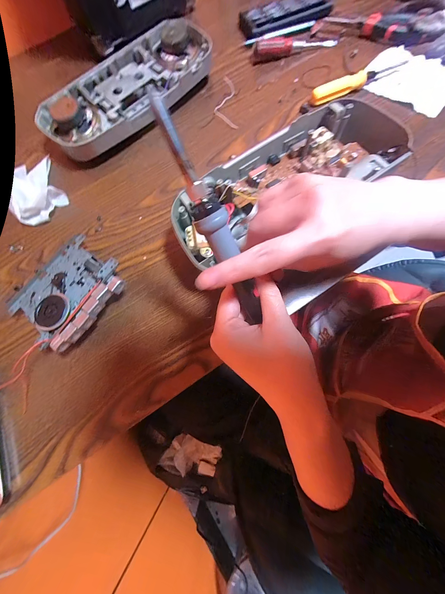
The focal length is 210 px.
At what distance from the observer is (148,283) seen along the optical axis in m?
0.273

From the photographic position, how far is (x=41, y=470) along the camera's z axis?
0.218 metres

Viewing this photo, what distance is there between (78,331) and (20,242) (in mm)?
180

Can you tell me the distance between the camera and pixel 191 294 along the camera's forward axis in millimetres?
266

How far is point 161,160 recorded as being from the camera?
0.326 metres

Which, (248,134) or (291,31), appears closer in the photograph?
(248,134)

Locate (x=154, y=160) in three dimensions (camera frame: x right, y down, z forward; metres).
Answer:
(-0.104, -0.206, 0.326)

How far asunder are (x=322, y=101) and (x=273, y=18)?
0.197 metres

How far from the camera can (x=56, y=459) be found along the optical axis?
220 millimetres

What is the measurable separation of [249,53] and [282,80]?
86 millimetres

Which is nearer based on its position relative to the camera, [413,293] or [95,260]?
[95,260]

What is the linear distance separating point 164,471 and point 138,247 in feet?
2.168

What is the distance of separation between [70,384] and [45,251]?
0.182 m

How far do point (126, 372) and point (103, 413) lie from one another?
0.149 ft

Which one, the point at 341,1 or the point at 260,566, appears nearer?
the point at 260,566

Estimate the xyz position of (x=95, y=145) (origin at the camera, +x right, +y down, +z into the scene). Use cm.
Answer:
(-17.9, -21.3, 30.2)

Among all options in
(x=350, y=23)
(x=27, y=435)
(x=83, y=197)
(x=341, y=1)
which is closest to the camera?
(x=27, y=435)

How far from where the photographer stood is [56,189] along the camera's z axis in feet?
0.983

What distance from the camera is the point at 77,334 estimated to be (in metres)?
0.227

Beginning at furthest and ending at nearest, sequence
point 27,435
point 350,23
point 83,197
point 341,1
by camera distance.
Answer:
point 341,1 → point 350,23 → point 83,197 → point 27,435

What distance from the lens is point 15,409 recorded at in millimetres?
236

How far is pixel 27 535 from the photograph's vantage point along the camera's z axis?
1.082 ft

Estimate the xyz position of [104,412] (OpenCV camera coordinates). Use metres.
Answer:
(-0.128, 0.125, 0.232)
